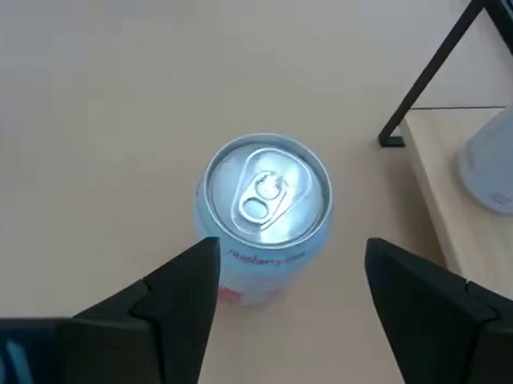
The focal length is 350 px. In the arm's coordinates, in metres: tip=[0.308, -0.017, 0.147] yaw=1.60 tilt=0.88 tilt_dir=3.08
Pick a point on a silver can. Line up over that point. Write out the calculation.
Silver can: pixel (264, 214)
Spot straight below the gripper: (278, 288)
Offset right in the picture ≈ -0.008 m
Offset up in the picture ≈ 0.023 m
Picture right, in the arm's axes = (cos(yaw), sin(yaw)) = (cos(1.60), sin(1.60)) = (-0.029, 1.000)
Picture up, in the arm's axes = (-sin(yaw), cos(yaw)) = (-1.000, -0.029)
Move = offset right × picture right + offset up × picture up = -0.008 × (-0.029, 1.000) + 0.023 × (-1.000, -0.029) = (-0.023, -0.009) m
Target = tip + move = (0.308, -0.017) + (-0.023, -0.009) = (0.285, -0.026) m
Length of the move = √((-0.023)² + (-0.009)²) = 0.025 m
Already lined up (within 0.02 m)? 0.025 ≥ 0.02, so no
